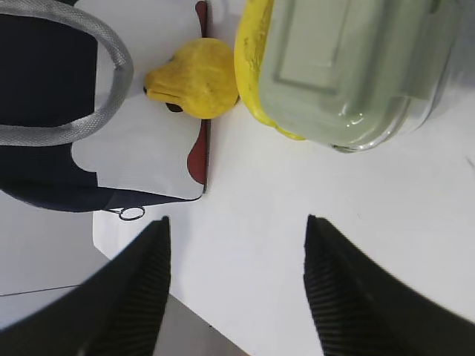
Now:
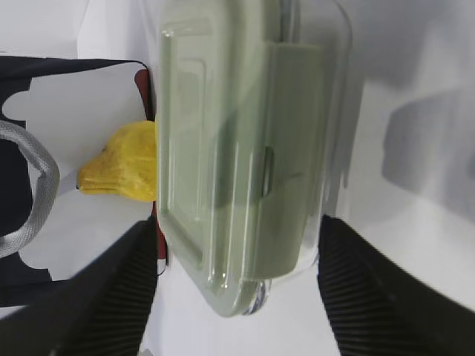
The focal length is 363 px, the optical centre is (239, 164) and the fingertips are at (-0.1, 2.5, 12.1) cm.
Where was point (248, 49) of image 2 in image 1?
out of view
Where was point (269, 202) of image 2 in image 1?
[432, 20]
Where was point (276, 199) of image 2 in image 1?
[436, 22]
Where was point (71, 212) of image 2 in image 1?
[130, 118]
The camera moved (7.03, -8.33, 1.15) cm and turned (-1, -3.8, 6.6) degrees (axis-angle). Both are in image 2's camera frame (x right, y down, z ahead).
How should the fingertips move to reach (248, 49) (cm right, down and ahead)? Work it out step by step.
In image 1: out of view, so can't triangulate
Estimated depth ≈ 11.9 cm
Right of the camera = (x - centre x) × depth / focal length = (248 - 239) × 11.9 / 363 = 0.3 cm
Down from the camera = (y - centre y) × depth / focal length = (49 - 164) × 11.9 / 363 = -3.8 cm
From the fingertips = (right, down, depth) - fingertips = (0.3, -3.8, 11.9) - (-0.1, 2.5, 12.1) = (0.4, -6.3, -0.2) cm
Between the fingers? no
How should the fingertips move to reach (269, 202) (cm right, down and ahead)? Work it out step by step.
In image 1: (432, 20)
Lens distortion: small
Corrected for the turn = (432, 20) rotated by (1, 3.8, -6.6) degrees = (446, -17)
Parallax in y = -17 - 202 = -219 px
Pixels from centre = -17 - 164 = -181 px
Depth = (focal length × move down - pixels from centre × move ahead) / parallax = (363 × (-8.33) - (-181) × 1.15) / (-219) = (-3023.79 - (-208.15)) / (-219) = -2815.64 / (-219) = 12.9 cm
Right of the camera = (x - centre x) × depth / focal length = (269 - 239) × 12.9 / 363 = 1.1 cm
Down from the camera = (y - centre y) × depth / focal length = (202 - 164) × 12.9 / 363 = 1.4 cm
From the fingertips = (right, down, depth) - fingertips = (1.1, 1.4, 12.9) - (-0.1, 2.5, 12.1) = (1.2, -1.1, 0.8) cm
Between the fingers? maybe
